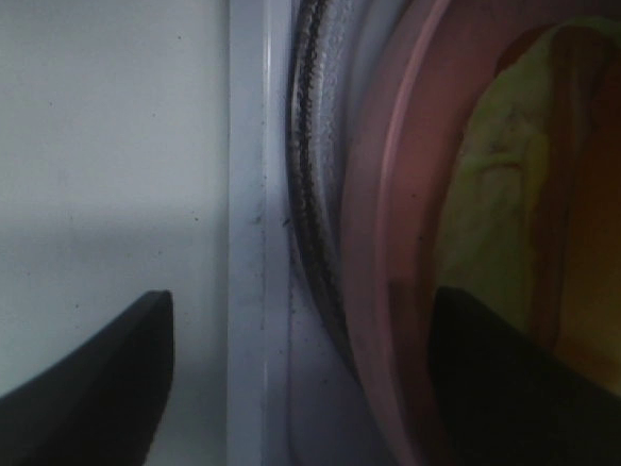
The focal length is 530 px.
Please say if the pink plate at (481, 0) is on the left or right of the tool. The answer is right.
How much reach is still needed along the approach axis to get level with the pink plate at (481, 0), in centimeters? Looks like 7.4 centimeters.
